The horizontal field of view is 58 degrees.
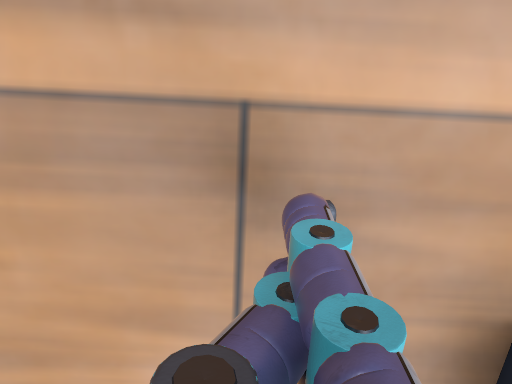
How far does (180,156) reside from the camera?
144 millimetres

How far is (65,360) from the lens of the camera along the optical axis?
0.18 m

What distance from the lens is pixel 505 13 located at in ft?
0.41

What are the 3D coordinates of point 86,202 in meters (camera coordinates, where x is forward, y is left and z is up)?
(0.152, 0.056, -0.003)

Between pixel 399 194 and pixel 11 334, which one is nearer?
pixel 399 194

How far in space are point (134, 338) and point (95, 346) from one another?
17 mm

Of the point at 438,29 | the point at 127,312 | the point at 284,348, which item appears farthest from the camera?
the point at 127,312

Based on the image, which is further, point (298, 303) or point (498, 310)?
point (498, 310)

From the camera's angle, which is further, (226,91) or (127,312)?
(127,312)

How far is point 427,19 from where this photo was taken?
0.411 feet

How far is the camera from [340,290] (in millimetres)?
80

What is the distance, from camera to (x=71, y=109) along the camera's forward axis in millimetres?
138

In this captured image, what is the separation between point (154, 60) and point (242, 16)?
2.8cm

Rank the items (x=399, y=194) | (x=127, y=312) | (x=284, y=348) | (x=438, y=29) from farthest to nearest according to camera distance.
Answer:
1. (x=127, y=312)
2. (x=399, y=194)
3. (x=438, y=29)
4. (x=284, y=348)

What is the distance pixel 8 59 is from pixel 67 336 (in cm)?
10.5

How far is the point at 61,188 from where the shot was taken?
0.492 feet

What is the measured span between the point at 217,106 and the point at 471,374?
145 mm

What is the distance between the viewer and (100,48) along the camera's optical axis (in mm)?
131

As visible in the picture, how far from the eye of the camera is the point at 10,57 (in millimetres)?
132

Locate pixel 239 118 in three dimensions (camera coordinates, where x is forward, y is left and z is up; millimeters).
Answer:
(138, 5, 22)

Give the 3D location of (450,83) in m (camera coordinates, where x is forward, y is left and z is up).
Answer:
(0.132, -0.056, 0.031)

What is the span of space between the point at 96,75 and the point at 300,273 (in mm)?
87

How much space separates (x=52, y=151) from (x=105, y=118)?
0.84 inches
